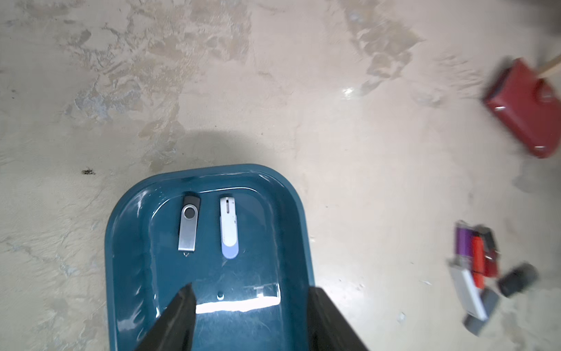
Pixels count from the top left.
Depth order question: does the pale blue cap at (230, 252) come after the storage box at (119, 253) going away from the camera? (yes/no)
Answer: Yes.
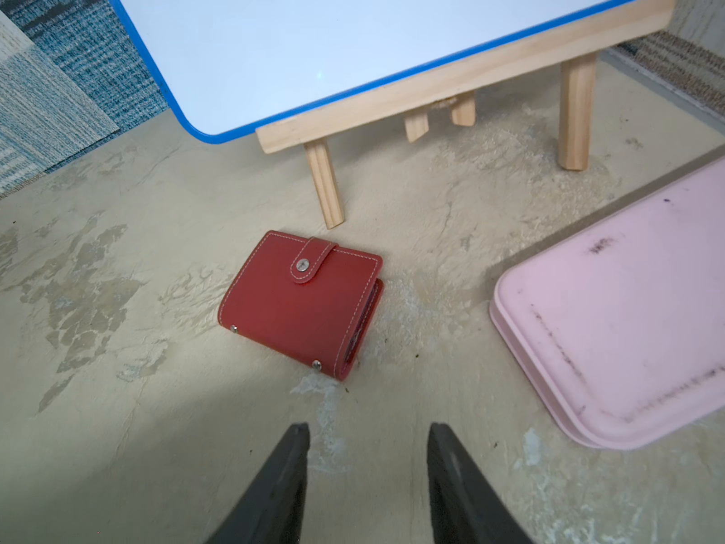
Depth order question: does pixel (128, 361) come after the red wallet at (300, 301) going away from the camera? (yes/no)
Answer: Yes.
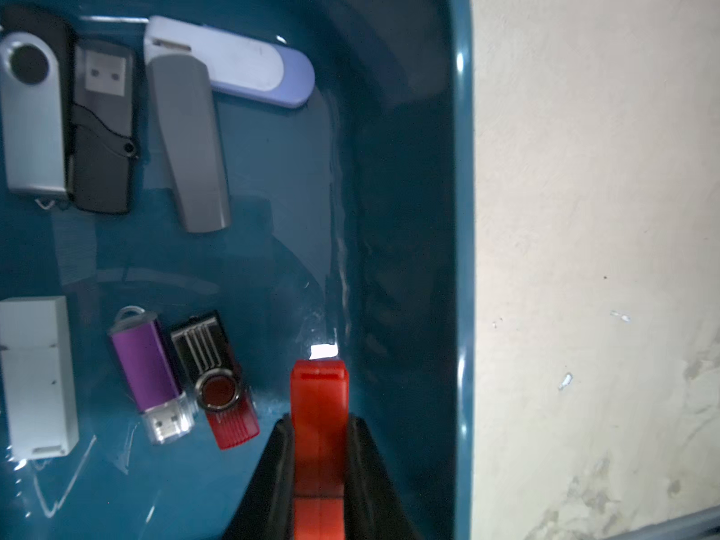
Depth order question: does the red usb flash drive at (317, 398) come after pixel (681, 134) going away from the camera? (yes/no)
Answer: No.
